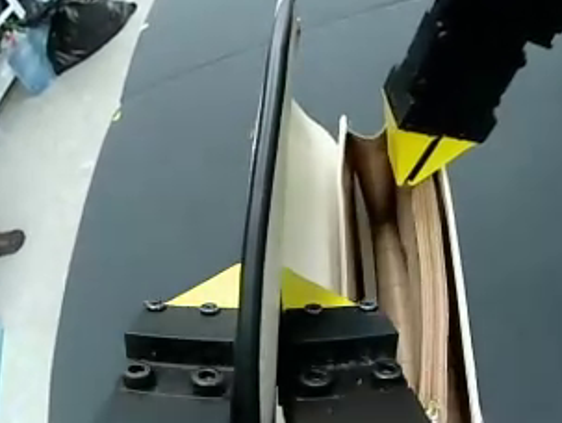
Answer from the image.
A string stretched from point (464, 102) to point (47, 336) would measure 167 centimeters.
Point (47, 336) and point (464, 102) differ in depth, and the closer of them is point (464, 102).
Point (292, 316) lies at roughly 9 centimeters from the camera.
